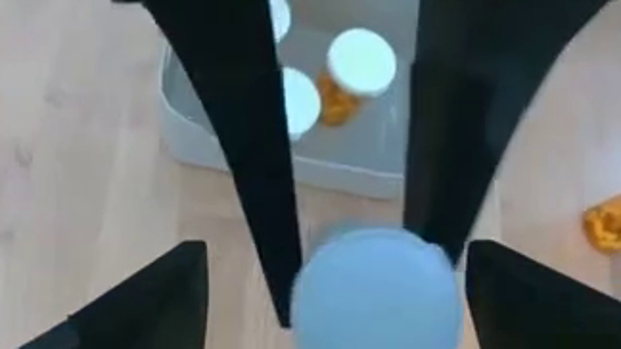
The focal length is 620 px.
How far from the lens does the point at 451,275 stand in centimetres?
9.7

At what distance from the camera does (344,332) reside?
9.5 cm

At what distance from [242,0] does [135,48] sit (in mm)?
354

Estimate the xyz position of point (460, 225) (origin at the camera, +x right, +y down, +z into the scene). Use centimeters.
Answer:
(2.8, 0.9, 11.7)

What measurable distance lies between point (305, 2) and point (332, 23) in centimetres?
3.0

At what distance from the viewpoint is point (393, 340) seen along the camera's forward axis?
9.5 centimetres

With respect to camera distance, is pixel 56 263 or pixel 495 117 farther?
pixel 56 263

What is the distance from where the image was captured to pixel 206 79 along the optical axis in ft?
0.336

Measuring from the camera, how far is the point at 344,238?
9.7 cm

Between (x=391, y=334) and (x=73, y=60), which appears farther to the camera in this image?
(x=73, y=60)

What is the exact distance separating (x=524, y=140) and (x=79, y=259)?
343 millimetres

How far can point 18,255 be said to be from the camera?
1.176 ft

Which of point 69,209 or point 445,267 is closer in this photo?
point 445,267

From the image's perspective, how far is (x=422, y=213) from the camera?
0.119 m

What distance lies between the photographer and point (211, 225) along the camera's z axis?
0.400 meters

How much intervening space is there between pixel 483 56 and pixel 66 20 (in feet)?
1.239

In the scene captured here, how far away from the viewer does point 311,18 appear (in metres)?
0.453

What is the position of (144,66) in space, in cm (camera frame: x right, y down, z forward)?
(-11.5, -7.5, 42.1)

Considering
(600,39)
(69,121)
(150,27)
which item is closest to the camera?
(69,121)

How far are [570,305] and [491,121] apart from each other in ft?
0.128

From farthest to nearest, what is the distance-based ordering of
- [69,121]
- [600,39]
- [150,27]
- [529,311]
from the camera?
[600,39]
[150,27]
[69,121]
[529,311]

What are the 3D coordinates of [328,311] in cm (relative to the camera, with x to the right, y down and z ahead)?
(0.3, 2.1, 9.5)
